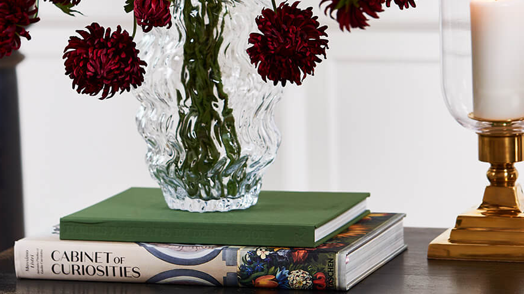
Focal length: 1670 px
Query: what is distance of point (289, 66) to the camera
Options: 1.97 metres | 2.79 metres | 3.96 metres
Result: 1.97 metres
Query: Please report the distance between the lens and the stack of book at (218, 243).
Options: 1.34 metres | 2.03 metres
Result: 2.03 metres
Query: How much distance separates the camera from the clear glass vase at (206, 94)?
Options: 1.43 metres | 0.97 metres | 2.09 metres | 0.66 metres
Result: 2.09 metres
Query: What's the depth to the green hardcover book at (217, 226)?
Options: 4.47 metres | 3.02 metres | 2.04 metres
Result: 2.04 metres
